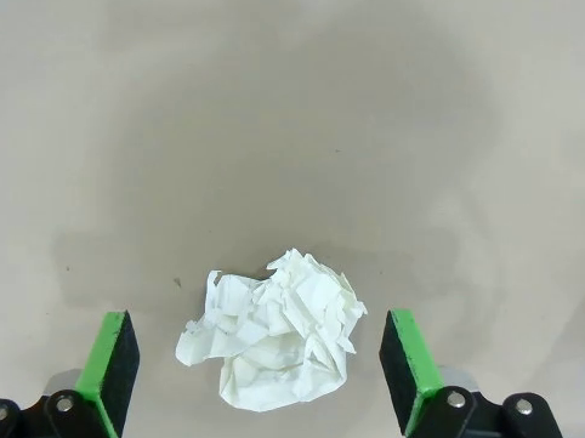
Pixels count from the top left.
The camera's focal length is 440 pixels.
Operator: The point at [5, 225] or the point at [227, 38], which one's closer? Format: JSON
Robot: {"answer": "point at [227, 38]"}
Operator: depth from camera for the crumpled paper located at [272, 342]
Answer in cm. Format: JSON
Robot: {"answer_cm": 13.8}
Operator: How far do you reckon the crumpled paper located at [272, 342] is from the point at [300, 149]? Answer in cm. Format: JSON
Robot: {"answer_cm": 6.2}
